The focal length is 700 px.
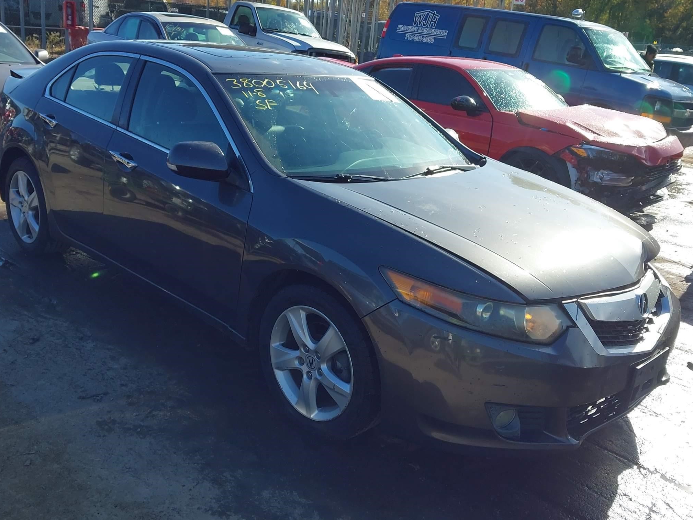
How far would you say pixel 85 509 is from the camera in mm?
2649

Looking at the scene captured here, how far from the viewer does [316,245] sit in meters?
3.04

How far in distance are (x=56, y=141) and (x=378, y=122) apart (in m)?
2.11

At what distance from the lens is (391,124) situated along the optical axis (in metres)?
4.22

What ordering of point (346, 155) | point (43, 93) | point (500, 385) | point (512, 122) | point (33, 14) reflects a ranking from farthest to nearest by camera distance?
1. point (33, 14)
2. point (512, 122)
3. point (43, 93)
4. point (346, 155)
5. point (500, 385)

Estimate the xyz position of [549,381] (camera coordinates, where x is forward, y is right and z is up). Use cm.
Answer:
(269, 77, -46)

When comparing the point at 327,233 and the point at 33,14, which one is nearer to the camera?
the point at 327,233

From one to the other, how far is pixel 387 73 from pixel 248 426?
5775 mm

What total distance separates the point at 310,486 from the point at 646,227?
573 cm

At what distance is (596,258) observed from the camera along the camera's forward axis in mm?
3120

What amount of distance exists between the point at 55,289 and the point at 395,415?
2843 mm

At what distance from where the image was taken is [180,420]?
331 centimetres

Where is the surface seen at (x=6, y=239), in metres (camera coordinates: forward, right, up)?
(5.54, -2.74, 0.17)

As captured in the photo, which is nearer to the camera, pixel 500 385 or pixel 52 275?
pixel 500 385

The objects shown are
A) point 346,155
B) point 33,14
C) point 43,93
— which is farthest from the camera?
point 33,14

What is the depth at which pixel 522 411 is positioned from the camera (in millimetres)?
2761

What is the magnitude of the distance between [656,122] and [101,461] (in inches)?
282

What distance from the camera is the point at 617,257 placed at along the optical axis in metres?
3.22

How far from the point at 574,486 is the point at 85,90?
12.2 ft

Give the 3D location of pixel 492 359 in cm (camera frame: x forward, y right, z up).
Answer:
(267, 55, -38)

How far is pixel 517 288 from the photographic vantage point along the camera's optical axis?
2741mm

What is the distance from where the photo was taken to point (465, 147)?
4.52 metres

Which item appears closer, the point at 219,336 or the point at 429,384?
the point at 429,384
